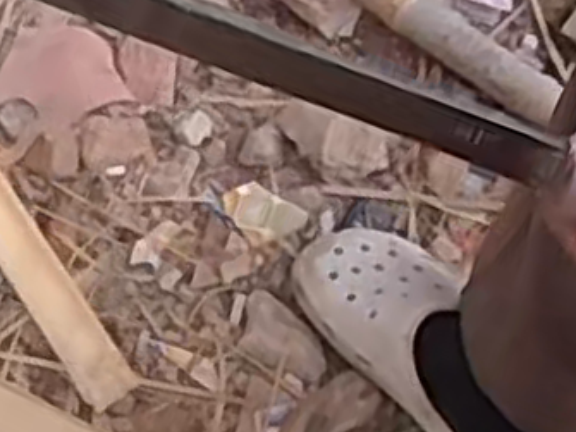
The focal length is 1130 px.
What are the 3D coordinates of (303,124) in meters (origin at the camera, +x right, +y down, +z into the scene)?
(0.013, -0.076, 0.931)

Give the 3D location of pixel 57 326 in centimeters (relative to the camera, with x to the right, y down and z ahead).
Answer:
(-17.8, 8.5, 86.7)

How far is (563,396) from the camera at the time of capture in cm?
74.5

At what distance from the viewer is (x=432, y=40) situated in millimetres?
928

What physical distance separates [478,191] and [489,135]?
557mm

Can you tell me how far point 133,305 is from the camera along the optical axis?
885 millimetres

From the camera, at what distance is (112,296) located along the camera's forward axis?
88.9cm

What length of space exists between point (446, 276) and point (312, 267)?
0.103m

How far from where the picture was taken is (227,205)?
36.06 inches

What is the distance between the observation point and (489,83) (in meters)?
0.917

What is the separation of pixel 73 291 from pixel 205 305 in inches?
4.08

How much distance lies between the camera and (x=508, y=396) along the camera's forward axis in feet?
2.457

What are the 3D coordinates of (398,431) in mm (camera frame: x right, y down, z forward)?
(82, 161, 857)

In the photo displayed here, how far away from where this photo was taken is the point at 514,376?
748 mm

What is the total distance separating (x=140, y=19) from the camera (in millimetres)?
368

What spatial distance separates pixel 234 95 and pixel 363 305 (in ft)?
0.756

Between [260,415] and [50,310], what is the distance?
0.593 feet
